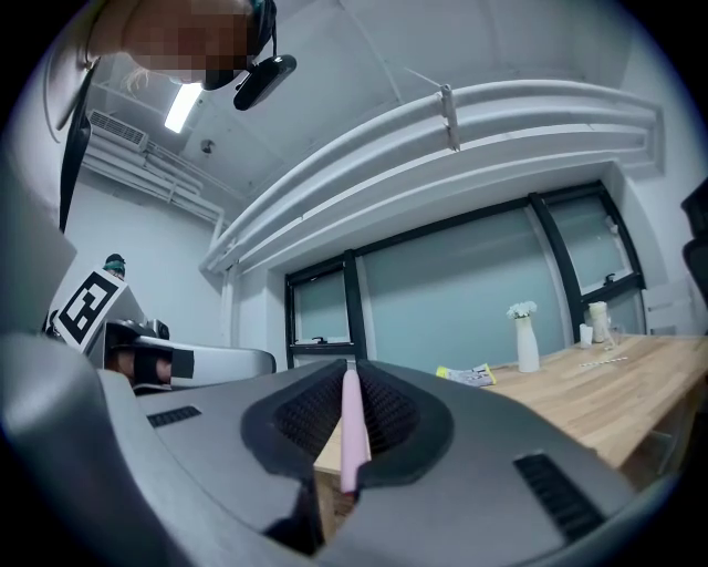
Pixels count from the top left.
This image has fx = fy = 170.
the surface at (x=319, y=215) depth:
1.31 metres
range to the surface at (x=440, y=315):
1.10 metres
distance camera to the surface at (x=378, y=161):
0.86 metres
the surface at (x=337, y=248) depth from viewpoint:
1.46 metres
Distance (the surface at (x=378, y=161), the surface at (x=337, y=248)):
0.79 metres
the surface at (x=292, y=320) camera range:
1.72 metres
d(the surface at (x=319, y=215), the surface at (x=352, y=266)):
0.51 metres
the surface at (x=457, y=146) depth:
0.73 metres
